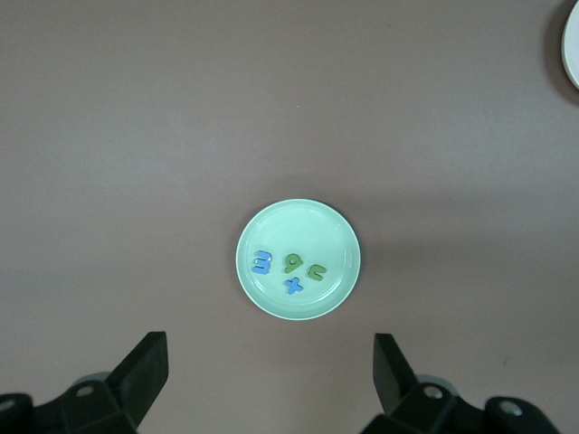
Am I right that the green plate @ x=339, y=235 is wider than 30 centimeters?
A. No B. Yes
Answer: A. No
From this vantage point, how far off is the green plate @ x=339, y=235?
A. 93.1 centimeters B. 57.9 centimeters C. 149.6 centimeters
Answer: B. 57.9 centimeters
